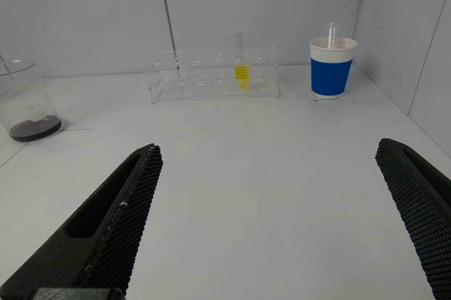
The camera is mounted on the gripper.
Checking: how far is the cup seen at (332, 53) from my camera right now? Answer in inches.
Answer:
17.9 in.
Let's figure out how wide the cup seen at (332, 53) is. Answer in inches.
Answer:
2.5 in.
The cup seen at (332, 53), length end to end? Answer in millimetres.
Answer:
106 mm.
